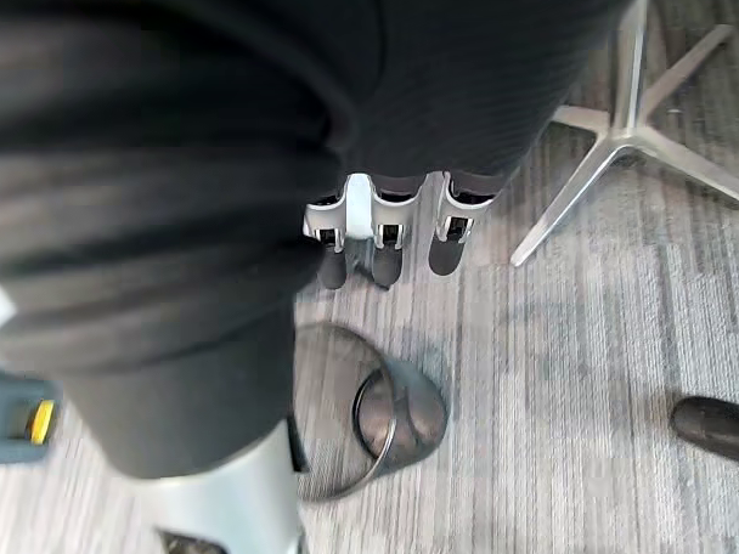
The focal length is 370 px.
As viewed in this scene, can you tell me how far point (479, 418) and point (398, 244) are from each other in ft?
1.664

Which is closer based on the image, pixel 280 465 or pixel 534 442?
pixel 280 465

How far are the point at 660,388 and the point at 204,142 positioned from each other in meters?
0.622

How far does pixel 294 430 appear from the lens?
7.0 centimetres

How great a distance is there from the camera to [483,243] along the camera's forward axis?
0.662 meters

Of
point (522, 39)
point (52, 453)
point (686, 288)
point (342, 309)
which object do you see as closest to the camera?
point (522, 39)

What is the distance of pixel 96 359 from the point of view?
46mm

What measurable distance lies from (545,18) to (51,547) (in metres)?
1.582

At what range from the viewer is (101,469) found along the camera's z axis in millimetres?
998

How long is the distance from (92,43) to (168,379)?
0.131 feet

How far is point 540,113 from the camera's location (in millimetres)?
71

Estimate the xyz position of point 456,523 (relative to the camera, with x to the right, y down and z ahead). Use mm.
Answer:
(131, 373, 543)

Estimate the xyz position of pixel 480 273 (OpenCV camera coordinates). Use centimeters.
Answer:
(19.3, -0.4, 64.8)

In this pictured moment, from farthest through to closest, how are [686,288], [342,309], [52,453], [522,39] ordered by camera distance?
[52,453]
[342,309]
[686,288]
[522,39]

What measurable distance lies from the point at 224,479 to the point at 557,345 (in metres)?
0.591

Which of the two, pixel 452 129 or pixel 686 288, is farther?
pixel 686 288

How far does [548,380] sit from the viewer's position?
0.548 meters

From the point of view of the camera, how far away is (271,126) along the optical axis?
50mm

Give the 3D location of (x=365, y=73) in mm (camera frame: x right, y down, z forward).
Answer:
(-1, -29, 55)

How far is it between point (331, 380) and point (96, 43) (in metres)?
0.721

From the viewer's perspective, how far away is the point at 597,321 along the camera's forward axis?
1.783 feet

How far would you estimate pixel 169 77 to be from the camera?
4.2 cm

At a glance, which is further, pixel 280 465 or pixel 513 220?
pixel 513 220
